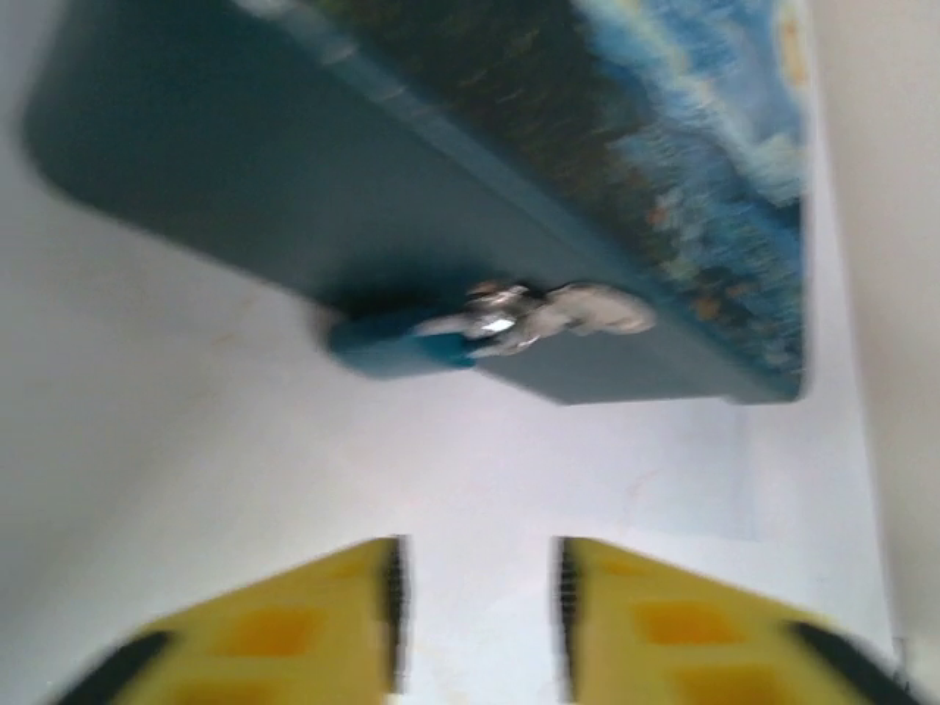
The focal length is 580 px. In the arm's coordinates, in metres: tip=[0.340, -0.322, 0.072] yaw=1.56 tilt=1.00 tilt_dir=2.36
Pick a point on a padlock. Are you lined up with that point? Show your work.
Padlock: at (409, 341)
Going straight down, the gripper lands at: (312, 541)
Gap right in the image ≈ 0.004 m
Gap up in the image ≈ 0.042 m
Image right, in the arm's axes = (cos(yaw), sin(yaw)) = (cos(1.56), sin(1.56)) = (0.011, 1.000)
Image up, in the arm's axes = (-sin(yaw), cos(yaw)) = (-1.000, 0.011)
Move = gap right × image right + gap up × image up = 0.004 × (0.011, 1.000) + 0.042 × (-1.000, 0.011) = (-0.042, 0.004) m
Target = tip + move = (0.340, -0.322) + (-0.042, 0.004) = (0.298, -0.318) m
Distance to move = √((-0.042)² + 0.004²) = 0.042 m
Lined up (within 0.02 m)? 0.042 ≥ 0.02, so no
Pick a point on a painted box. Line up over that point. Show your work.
Painted box: at (221, 160)
Going straight down, the gripper lands at: (312, 541)
Gap right in the image ≈ -0.043 m
Gap up in the image ≈ 0.060 m
Image right, in the arm's axes = (cos(yaw), sin(yaw)) = (cos(1.56), sin(1.56)) = (0.011, 1.000)
Image up, in the arm's axes = (-sin(yaw), cos(yaw)) = (-1.000, 0.011)
Move = gap right × image right + gap up × image up = -0.043 × (0.011, 1.000) + 0.060 × (-1.000, 0.011) = (-0.060, -0.042) m
Target = tip + move = (0.340, -0.322) + (-0.060, -0.042) = (0.280, -0.364) m
Distance to move = √((-0.060)² + (-0.042)²) = 0.073 m
Lined up before moving (within 0.02 m)? 0.073 ≥ 0.02, so no
